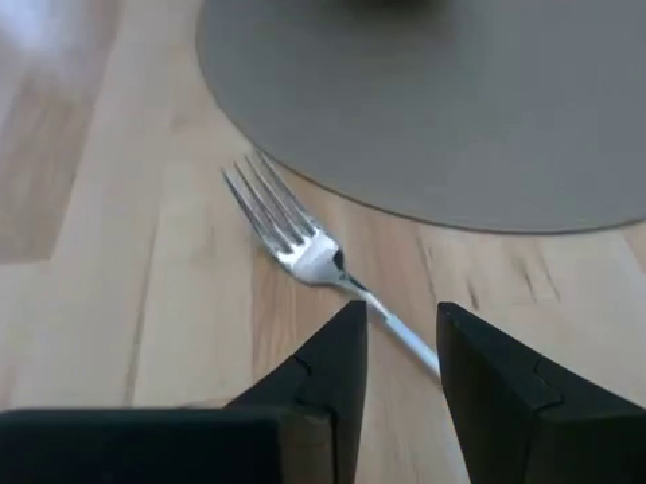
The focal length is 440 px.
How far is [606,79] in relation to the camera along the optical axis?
263 mm

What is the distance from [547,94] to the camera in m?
0.257

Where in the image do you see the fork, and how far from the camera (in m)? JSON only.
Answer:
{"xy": [290, 238], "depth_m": 0.202}

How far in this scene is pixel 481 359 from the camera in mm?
74

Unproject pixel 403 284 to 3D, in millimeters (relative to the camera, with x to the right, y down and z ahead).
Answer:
(35, 19, 191)

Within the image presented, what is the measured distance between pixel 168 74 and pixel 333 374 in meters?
0.264

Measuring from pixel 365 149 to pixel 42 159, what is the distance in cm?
16.9

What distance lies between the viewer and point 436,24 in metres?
0.304

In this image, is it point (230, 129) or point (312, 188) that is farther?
point (230, 129)

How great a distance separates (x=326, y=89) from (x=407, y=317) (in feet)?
0.505

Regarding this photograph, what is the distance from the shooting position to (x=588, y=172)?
0.724ft

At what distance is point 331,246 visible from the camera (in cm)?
19.8

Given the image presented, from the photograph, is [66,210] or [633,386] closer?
[633,386]

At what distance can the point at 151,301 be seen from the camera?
0.630ft

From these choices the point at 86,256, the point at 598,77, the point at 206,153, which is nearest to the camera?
the point at 86,256

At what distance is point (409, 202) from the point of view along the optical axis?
215 mm

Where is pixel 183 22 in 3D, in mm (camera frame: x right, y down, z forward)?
(-96, -153, 315)

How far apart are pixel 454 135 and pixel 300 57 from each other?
0.115m
